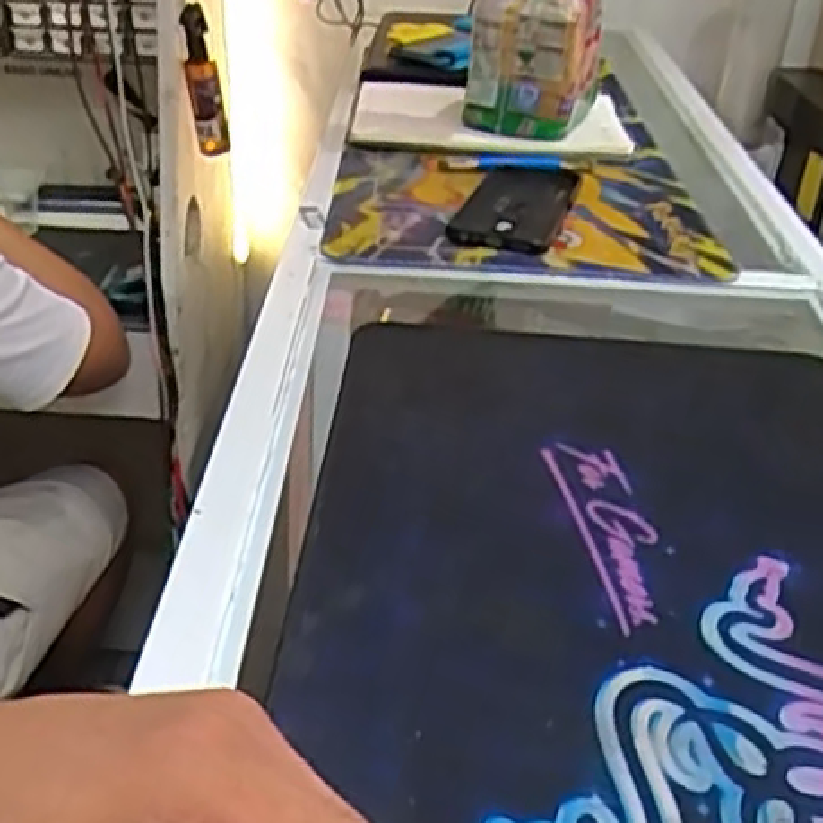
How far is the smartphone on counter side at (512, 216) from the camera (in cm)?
86.5
